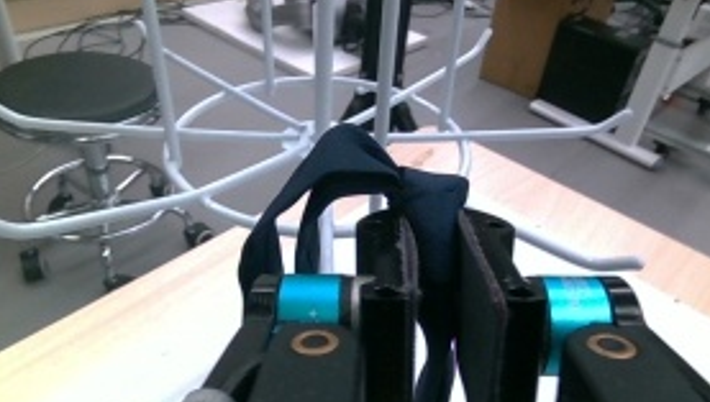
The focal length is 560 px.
Along the camera's viewing axis, pixel 677,14 is 1.622 meters out.
Measured from the camera, pixel 234,241 is 0.474 meters away.
The image puts pixel 378,364 at a depth of 0.081 meters.
